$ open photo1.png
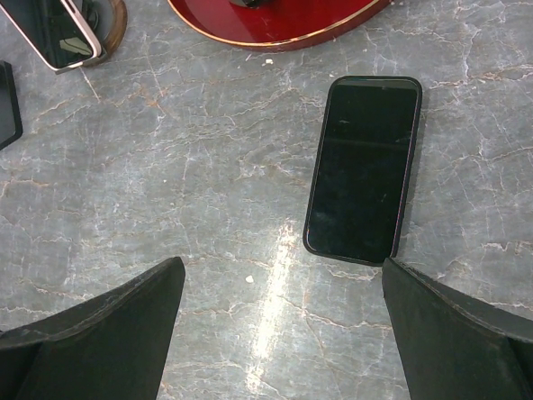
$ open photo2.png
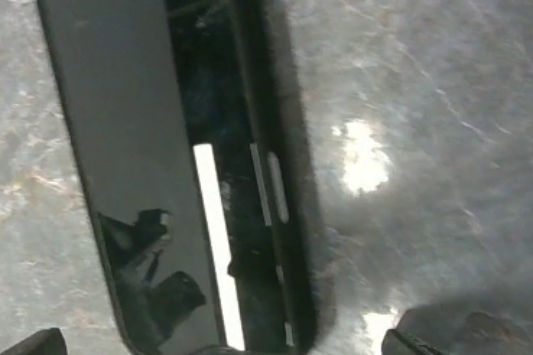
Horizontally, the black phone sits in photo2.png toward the left.
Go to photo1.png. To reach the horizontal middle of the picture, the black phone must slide left.
